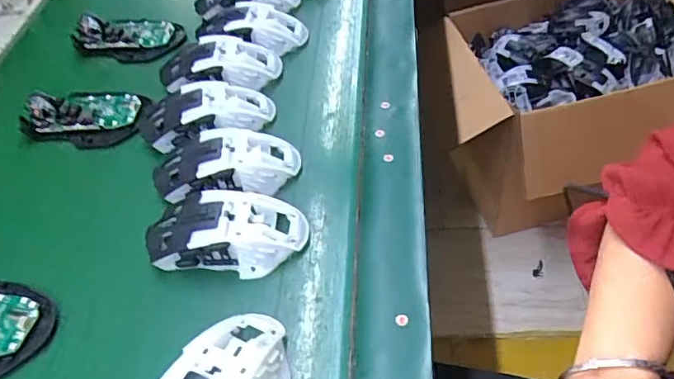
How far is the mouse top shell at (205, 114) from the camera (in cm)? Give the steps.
Endpoints: (139, 132), (272, 100)
Physical span ≈ 12.3 cm
Span in the image = sqrt((272 - 139)^2 + (132 - 100)^2) = 137 px
Focal length ≈ 530 px
Distance = focal length * physical span / span in the image = 530 * 12.3 / 137 = 47.6 cm
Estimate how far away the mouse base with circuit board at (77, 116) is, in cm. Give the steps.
Endpoints: (19, 120), (139, 120)
Physical span ≈ 11.3 cm
Span in the image = 139 - 19 = 120 px
Distance = focal length * physical span / span in the image = 530 * 11.3 / 120 = 49.9 cm
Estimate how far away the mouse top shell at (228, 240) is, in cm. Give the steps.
Endpoints: (148, 227), (306, 245)
Physical span ≈ 12.0 cm
Span in the image = sqrt((306 - 148)^2 + (245 - 227)^2) = 159 px
Distance = focal length * physical span / span in the image = 530 * 12.0 / 159 = 40.0 cm
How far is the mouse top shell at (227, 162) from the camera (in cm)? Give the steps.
Endpoints: (153, 171), (301, 158)
Physical span ≈ 12.3 cm
Span in the image = sqrt((301 - 153)^2 + (171 - 158)^2) = 149 px
Distance = focal length * physical span / span in the image = 530 * 12.3 / 149 = 43.8 cm
